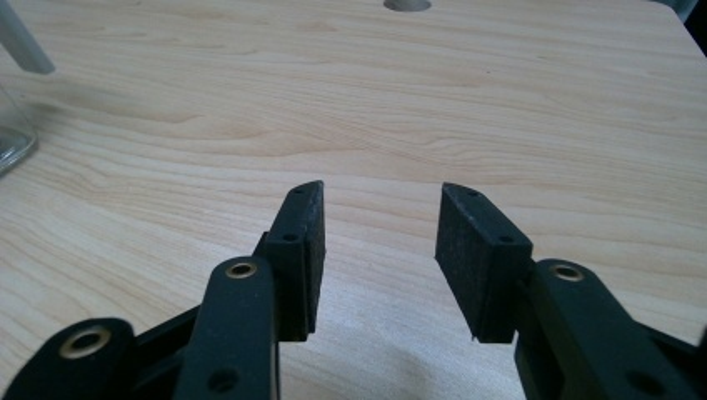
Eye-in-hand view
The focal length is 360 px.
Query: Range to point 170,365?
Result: 61 mm
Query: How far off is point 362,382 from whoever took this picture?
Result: 128 mm
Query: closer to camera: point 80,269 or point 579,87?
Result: point 80,269
